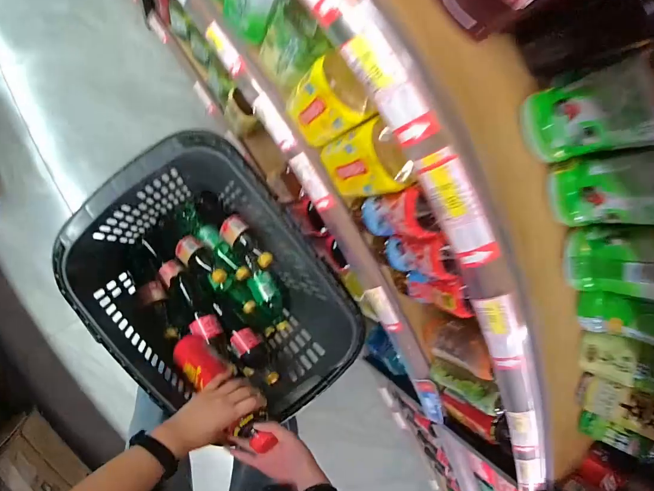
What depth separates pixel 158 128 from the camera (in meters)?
0.91

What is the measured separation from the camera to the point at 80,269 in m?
0.52

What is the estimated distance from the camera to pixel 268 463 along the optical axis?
0.45 metres

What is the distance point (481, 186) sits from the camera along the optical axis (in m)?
0.28

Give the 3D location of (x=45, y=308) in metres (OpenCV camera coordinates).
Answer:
(-0.782, 0.197, 0.809)

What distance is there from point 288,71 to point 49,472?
1.07 metres

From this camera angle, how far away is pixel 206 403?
1.445 feet

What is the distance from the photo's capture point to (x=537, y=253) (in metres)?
0.32

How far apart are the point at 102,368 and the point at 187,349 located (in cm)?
56.0

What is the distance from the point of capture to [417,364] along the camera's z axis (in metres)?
0.67

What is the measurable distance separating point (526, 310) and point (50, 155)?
4.139ft

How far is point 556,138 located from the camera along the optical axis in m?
0.28

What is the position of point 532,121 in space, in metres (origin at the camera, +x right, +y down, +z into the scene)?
(0.197, -0.106, 0.288)

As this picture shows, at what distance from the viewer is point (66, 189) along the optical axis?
85.6 cm

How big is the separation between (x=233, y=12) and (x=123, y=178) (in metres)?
0.32

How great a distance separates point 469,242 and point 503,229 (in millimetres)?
33

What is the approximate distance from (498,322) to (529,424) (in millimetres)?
177

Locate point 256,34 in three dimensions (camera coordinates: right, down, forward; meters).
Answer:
(-0.088, -0.303, 0.460)
